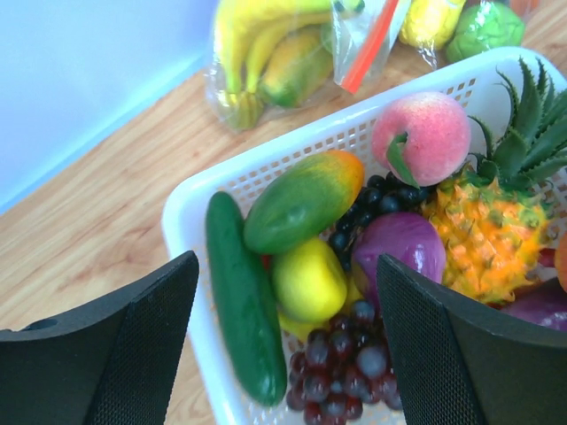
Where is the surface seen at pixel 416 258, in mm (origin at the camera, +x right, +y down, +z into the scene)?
(87, 30, 236)

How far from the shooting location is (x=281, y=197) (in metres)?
0.252

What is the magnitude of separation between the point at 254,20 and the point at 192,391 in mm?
363

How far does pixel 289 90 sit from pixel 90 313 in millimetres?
324

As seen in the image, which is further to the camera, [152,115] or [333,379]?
[152,115]

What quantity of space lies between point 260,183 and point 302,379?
0.549ft

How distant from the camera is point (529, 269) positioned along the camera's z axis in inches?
10.13

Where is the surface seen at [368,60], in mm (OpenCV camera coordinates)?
(61, -120, 266)

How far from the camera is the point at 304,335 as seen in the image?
30.8 cm

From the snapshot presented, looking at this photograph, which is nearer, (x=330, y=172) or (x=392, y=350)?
(x=392, y=350)

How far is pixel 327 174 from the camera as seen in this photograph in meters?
0.263

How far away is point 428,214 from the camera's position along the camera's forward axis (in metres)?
0.285

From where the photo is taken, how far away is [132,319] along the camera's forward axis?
87 millimetres

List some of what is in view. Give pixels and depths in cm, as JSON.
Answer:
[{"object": "dark green cucumber", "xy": [239, 301], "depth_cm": 25.5}, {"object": "basket", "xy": [186, 221], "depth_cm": 29.0}, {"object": "pineapple", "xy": [487, 230], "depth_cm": 25.1}, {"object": "yellow round fruit", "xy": [308, 279], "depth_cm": 26.7}, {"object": "mango", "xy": [301, 199], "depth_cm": 25.0}, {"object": "pink peach", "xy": [421, 133], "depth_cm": 24.6}]

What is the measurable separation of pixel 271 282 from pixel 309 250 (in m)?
0.040

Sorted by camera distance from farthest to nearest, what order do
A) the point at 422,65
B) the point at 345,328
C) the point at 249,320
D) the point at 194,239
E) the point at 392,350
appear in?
the point at 422,65
the point at 194,239
the point at 345,328
the point at 249,320
the point at 392,350

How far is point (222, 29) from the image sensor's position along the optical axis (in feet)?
1.083

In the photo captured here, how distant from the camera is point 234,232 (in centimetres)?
27.5
